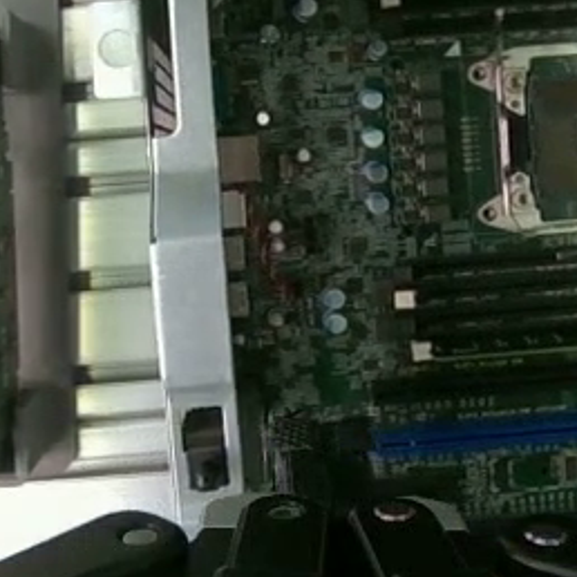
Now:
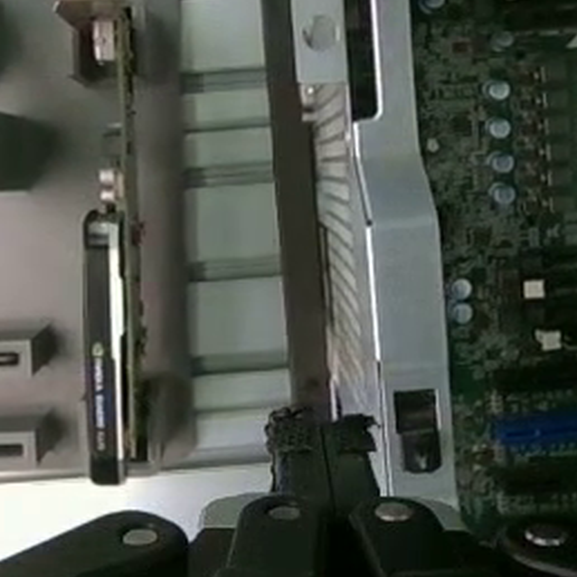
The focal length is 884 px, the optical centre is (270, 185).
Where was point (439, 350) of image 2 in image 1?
[223, 367]
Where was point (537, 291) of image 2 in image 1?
[408, 302]
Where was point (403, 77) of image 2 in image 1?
[203, 92]
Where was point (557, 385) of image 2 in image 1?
[435, 396]
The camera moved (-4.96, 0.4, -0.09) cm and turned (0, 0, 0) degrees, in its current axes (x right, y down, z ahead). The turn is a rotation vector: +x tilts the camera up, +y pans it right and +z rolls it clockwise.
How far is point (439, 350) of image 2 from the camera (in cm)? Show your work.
Match in image 1: (223, 367)
Lens distortion: small
Without the rotation = (223, 367) rotated by (0, 0, 0) degrees = (223, 367)
Parallax in x = 223 - 439 = -216 px
Pixels from centre = 223 - 270 = -47 px
Depth = (focal length × move right - pixels from centre × move ahead) / parallax = (884 × (-4.96) - (-47) × (-0.09)) / (-216) = (-4384.64 - 4.23) / (-216) = -4388.87 / (-216) = 20.3 cm
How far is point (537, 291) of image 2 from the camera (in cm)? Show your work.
Match in image 1: (408, 302)
Lens distortion: small
Without the rotation = (408, 302) rotated by (0, 0, 0) degrees = (408, 302)
Parallax in x = 408 - 537 = -129 px
Pixels from centre = 408 - 270 = 138 px
Depth = (focal length × move right - pixels from centre × move ahead) / parallax = (884 × (-4.96) - 138 × (-0.09)) / (-129) = (-4384.64 - (-12.42)) / (-129) = -4372.22 / (-129) = 33.9 cm
